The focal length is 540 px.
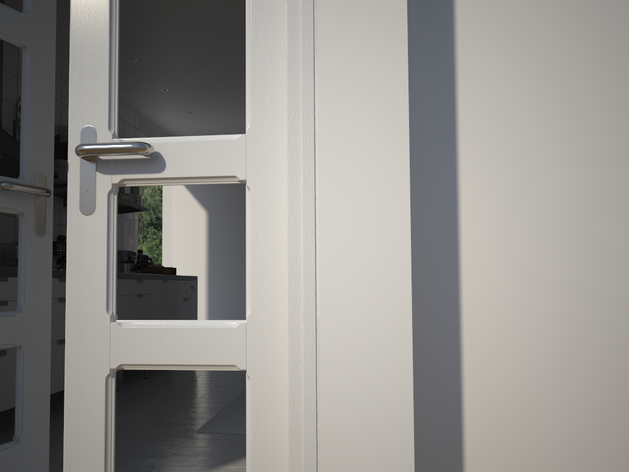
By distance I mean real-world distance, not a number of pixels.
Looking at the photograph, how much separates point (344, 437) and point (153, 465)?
1.41 meters

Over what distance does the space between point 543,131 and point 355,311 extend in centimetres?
67

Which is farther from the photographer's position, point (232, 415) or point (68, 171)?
point (232, 415)

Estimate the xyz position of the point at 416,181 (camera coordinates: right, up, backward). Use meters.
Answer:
(0.26, 0.19, -1.39)

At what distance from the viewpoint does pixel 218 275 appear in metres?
6.57

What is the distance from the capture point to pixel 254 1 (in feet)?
4.24

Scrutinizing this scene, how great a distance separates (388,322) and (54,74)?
61.0 inches

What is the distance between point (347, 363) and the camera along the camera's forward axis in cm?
117

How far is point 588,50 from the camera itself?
4.45 feet

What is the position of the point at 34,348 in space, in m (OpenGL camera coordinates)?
(-0.95, -0.31, -1.84)

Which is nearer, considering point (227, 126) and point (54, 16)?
point (54, 16)

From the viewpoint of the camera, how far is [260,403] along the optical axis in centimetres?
125

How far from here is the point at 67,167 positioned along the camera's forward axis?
4.39 feet

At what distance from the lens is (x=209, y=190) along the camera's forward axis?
6.64m

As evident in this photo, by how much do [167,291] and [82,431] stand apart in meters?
3.52

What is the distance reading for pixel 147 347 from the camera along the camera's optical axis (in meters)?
1.28

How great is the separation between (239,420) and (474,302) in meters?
1.97

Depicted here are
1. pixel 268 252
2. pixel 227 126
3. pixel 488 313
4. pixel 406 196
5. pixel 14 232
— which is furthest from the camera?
pixel 227 126

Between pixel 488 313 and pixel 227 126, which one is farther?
pixel 227 126

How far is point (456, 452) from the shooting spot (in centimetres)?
134

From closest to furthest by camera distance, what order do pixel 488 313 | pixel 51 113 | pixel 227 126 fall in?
pixel 488 313, pixel 51 113, pixel 227 126

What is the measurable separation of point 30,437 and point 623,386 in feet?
5.87

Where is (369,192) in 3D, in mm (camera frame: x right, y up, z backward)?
(120, 141, -1187)
